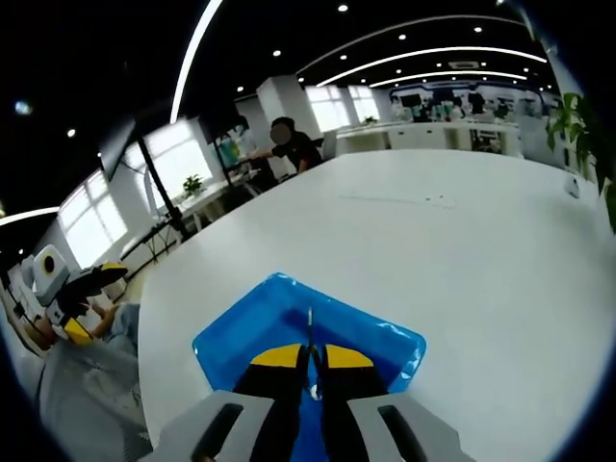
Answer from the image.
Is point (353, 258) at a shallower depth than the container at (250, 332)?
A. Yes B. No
B
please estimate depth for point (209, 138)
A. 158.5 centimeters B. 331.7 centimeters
A
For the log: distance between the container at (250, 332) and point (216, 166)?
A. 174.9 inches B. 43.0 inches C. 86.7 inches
A
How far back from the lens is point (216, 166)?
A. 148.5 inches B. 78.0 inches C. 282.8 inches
A
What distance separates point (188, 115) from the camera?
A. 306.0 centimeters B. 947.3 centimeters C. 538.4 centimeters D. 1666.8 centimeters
A
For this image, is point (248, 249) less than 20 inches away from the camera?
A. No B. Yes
B
